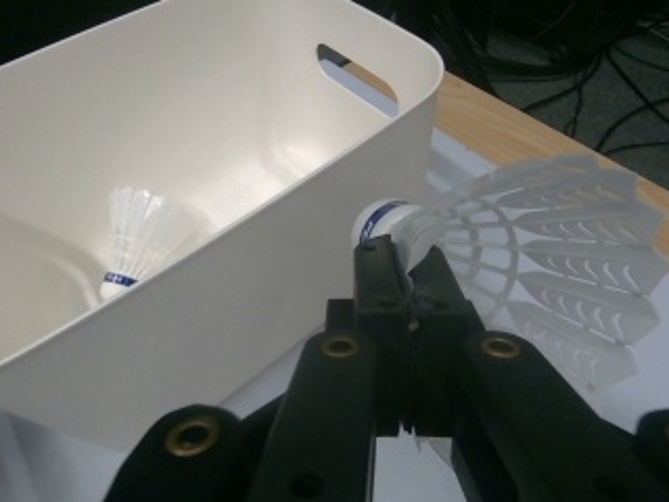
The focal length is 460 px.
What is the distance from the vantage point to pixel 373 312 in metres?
0.080

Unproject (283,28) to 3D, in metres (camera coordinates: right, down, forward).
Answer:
(-0.036, -0.157, 0.321)

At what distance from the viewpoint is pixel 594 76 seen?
1426mm

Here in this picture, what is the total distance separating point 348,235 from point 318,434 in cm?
18.6

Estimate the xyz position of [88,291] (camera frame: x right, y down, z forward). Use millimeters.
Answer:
(-179, 30, 337)

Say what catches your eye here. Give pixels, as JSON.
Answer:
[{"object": "white plastic shuttlecock", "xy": [534, 256]}]

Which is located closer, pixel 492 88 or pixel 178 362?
pixel 178 362

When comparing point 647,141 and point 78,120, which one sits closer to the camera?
point 78,120

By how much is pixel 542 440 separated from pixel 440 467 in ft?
0.736

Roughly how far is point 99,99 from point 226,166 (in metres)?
0.112

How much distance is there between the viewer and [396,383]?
0.259ft

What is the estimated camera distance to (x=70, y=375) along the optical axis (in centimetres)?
17.2

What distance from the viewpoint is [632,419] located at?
0.254 metres

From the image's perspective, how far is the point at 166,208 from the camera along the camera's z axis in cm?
31.3

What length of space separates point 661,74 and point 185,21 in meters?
1.623

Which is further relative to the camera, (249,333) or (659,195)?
(659,195)

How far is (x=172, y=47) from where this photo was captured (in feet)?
0.995

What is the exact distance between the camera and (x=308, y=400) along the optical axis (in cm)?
6.1
